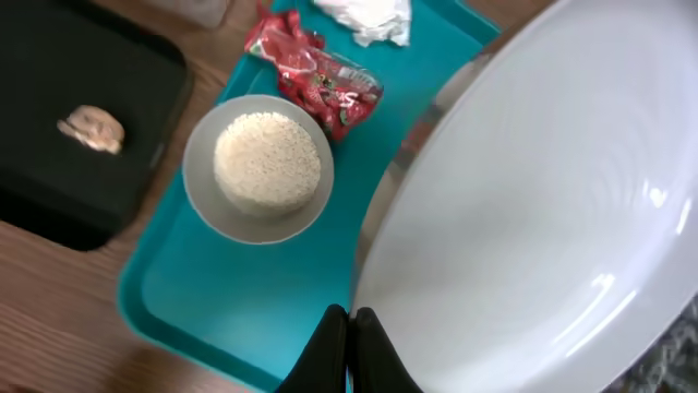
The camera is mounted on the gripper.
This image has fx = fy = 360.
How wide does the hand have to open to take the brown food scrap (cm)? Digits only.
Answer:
3.4
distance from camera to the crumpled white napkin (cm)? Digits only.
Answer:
30.2
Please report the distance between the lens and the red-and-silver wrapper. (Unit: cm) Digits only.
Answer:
29.2
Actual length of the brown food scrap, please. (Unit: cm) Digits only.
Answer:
4.8
